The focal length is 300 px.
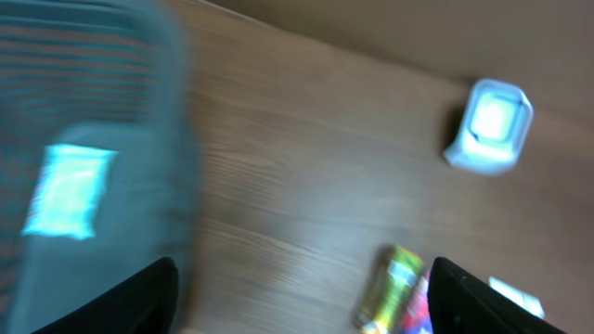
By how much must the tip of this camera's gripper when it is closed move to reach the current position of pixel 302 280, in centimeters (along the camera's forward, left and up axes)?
(38.0, -0.7, -14.4)

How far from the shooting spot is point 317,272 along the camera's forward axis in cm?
48.0

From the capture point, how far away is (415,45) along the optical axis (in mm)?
540

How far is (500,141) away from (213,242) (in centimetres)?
49.2

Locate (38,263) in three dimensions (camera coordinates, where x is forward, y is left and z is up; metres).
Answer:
(0.423, 0.369, -0.136)

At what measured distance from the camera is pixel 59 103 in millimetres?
471

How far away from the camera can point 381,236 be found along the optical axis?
50.1 centimetres

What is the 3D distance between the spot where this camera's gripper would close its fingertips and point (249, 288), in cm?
40.9

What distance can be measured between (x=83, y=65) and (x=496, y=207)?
2.483ft

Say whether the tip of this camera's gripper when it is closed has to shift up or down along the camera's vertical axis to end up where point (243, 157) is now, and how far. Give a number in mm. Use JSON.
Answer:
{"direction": "up", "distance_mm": 52}

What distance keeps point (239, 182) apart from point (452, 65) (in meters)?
0.442

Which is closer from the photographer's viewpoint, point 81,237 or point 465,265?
point 81,237

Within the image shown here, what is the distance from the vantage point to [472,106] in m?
0.485

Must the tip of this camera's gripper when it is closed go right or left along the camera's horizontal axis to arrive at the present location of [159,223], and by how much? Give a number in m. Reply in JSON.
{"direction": "left", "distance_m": 0.208}

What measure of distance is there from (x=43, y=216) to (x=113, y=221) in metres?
0.096

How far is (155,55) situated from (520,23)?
1.910 feet

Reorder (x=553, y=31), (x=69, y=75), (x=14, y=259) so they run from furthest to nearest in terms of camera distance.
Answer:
(x=69, y=75), (x=553, y=31), (x=14, y=259)

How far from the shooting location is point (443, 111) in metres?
0.565

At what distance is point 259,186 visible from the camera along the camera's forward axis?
507mm

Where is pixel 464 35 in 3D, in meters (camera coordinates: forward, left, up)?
(0.487, -0.271, 0.216)

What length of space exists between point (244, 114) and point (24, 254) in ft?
1.240

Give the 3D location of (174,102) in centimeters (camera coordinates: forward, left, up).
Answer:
(50.1, 20.7, 10.9)

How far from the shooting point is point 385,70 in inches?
22.76

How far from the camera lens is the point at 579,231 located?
0.527 m

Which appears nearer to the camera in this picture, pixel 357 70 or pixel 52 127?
pixel 52 127

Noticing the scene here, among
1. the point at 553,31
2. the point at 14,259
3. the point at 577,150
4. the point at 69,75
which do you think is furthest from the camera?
the point at 577,150

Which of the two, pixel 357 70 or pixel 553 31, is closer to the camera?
pixel 553 31
